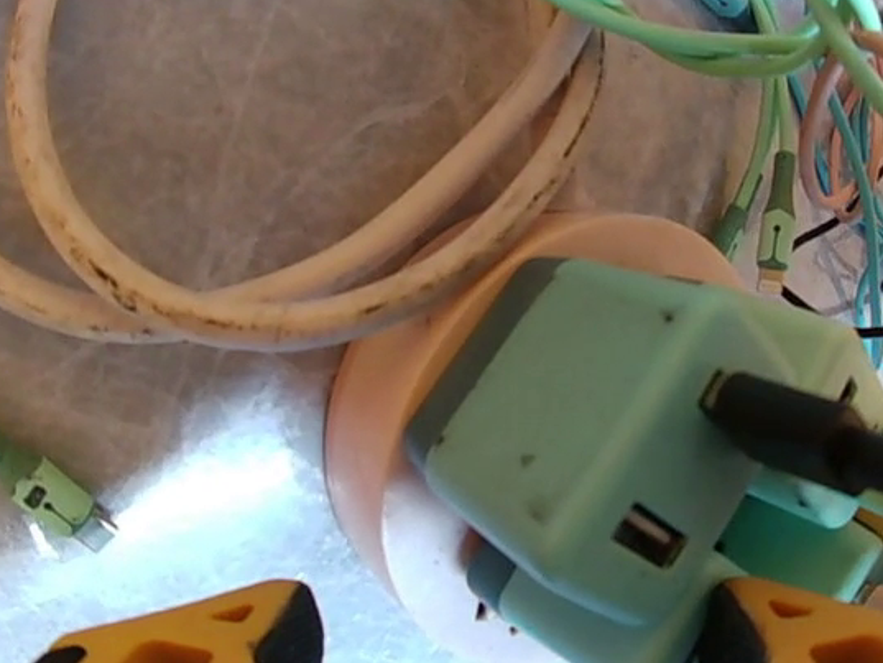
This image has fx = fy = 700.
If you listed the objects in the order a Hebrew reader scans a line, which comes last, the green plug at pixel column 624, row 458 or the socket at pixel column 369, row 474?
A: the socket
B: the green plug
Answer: A
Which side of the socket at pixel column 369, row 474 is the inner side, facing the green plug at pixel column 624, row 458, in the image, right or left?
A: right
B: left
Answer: A
